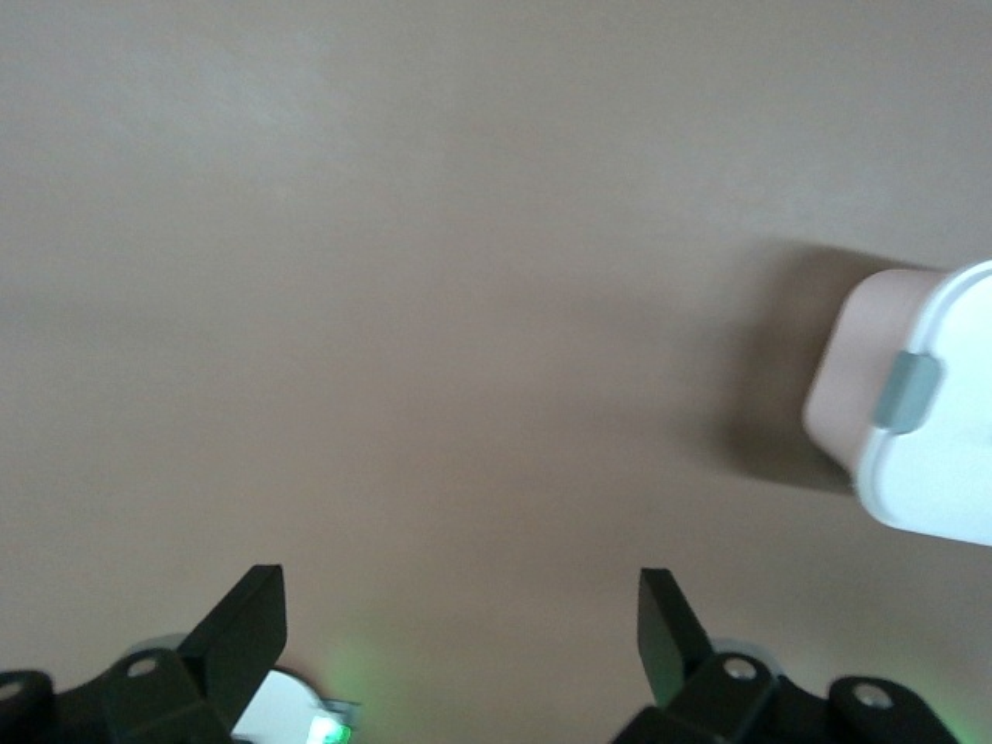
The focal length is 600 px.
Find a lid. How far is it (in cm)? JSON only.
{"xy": [924, 468], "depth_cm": 49.8}
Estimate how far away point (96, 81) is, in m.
0.503
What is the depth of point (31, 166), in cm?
51.8
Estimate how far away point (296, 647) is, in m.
0.663
